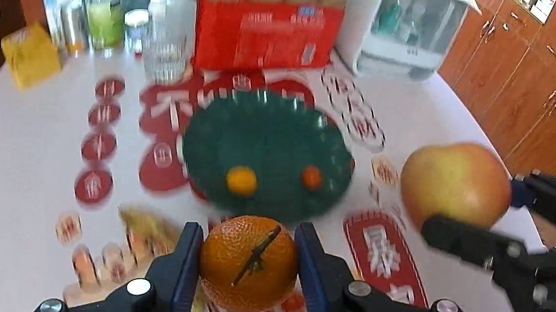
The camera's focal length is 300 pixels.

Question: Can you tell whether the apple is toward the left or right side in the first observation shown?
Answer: Right

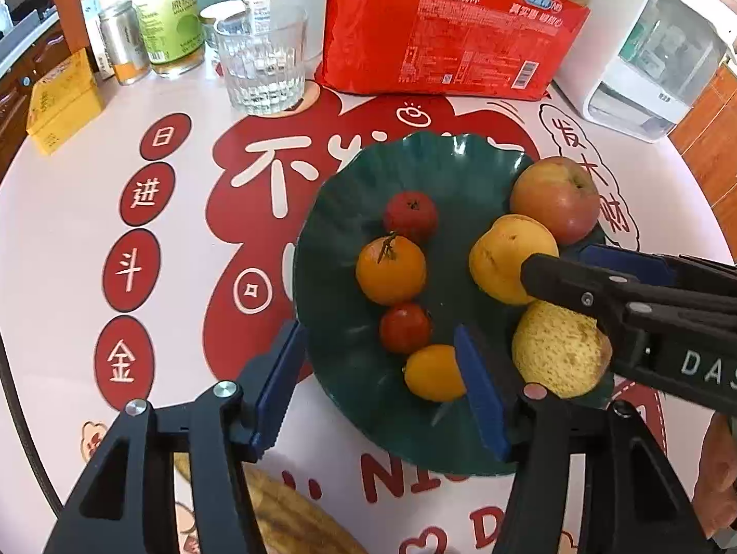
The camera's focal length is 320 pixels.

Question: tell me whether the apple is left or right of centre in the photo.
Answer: Right

